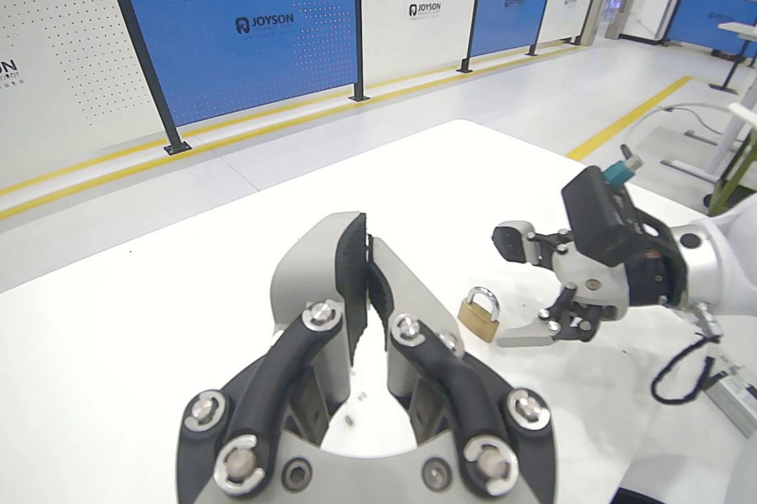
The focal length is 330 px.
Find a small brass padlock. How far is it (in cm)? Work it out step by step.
Pixel: (482, 322)
Edges: (464, 300), (498, 323)
Size in the image = sqrt((498 - 464)^2 + (323 - 300)^2) = 41 px
Actual size: about 4.3 cm
Distance = focal length * actual size / size in the image = 330 * 4.3 / 41 = 34.6 cm
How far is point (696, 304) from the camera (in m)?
0.246
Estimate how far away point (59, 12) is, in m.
1.364
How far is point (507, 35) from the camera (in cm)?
363.6
